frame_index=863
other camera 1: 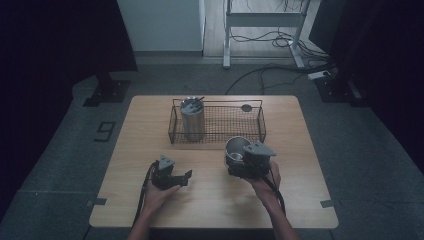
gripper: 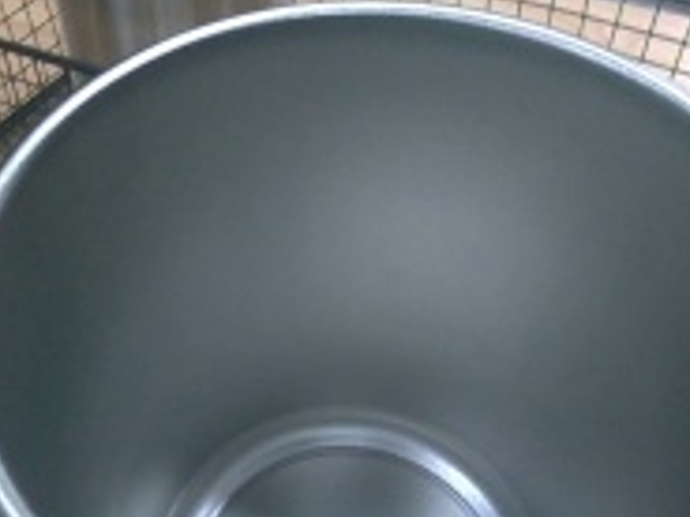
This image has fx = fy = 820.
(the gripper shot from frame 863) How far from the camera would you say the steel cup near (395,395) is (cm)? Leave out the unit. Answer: 12.9
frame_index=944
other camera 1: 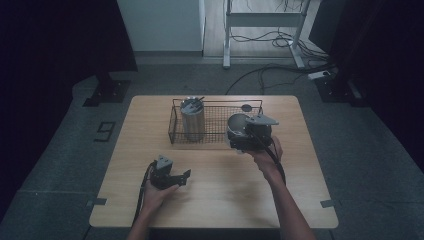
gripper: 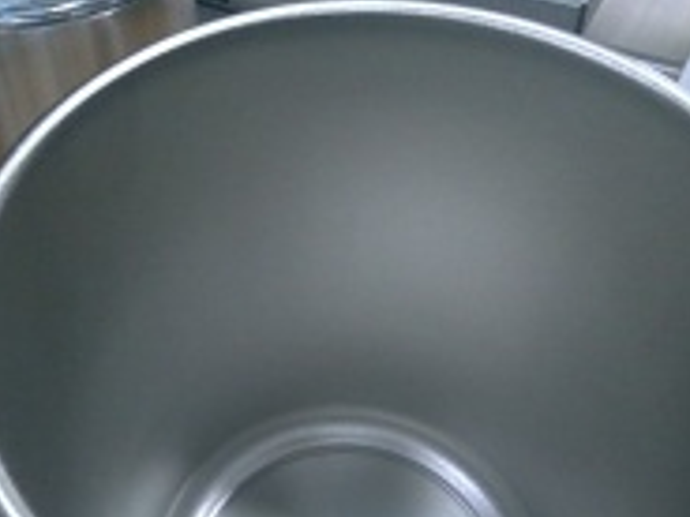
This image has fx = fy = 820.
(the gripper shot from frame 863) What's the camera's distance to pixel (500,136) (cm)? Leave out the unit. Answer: 10.3
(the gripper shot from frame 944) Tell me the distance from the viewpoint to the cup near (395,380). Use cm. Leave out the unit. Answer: 12.6
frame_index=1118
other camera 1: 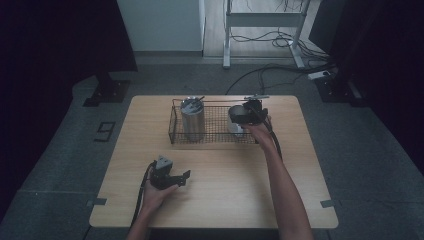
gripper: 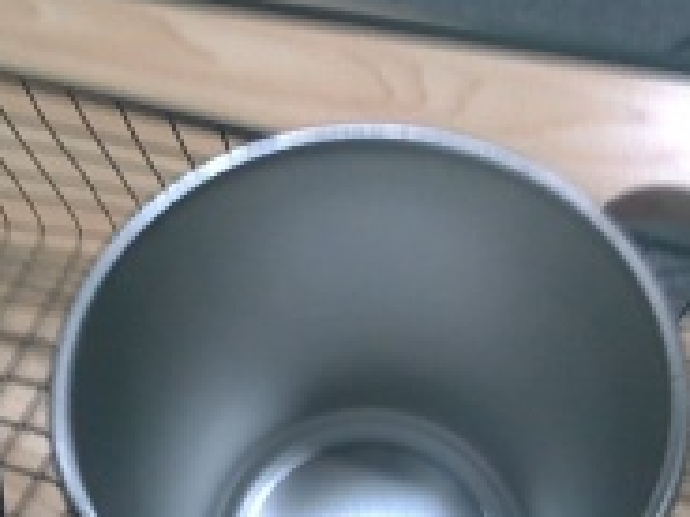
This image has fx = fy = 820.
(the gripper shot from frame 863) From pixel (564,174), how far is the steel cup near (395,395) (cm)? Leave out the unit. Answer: 4.6
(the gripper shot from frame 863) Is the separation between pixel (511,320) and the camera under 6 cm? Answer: no
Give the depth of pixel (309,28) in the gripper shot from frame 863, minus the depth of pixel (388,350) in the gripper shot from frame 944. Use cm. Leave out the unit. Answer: -2.7
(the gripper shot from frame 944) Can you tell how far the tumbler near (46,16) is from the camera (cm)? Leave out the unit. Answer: 22.0
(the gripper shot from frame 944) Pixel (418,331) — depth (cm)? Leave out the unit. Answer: 12.1
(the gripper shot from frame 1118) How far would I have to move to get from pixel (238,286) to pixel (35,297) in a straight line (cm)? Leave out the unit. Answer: 12.7
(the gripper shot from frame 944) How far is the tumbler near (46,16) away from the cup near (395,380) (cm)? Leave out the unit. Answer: 15.3
